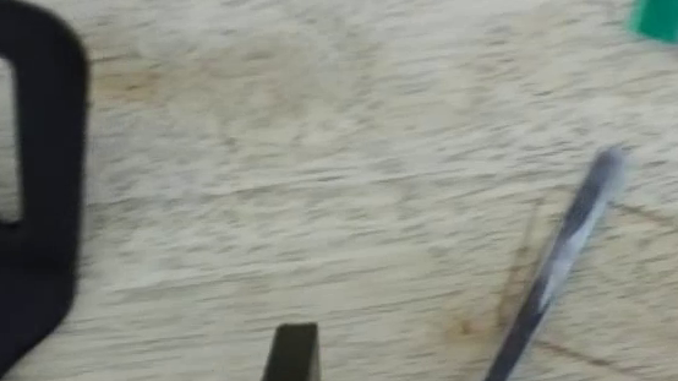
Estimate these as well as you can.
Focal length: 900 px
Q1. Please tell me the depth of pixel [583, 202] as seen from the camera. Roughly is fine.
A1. 22 cm from the camera.

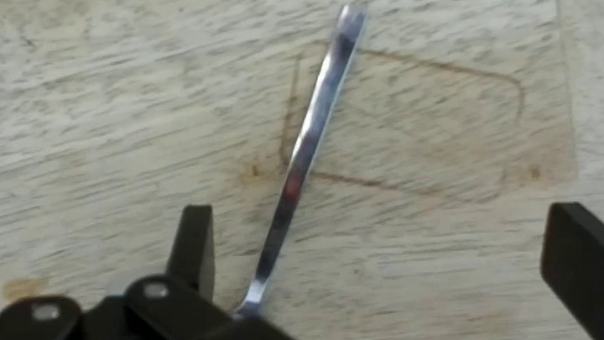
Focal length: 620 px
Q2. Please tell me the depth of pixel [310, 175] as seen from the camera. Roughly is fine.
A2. 19 cm from the camera.

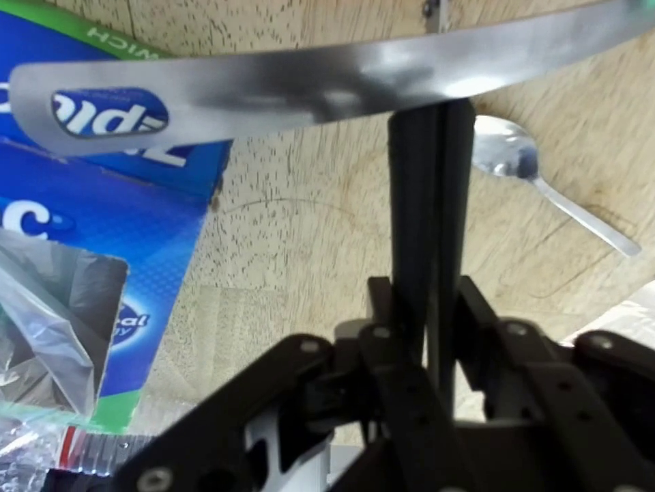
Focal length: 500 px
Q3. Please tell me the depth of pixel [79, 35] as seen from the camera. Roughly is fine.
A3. 19 cm from the camera.

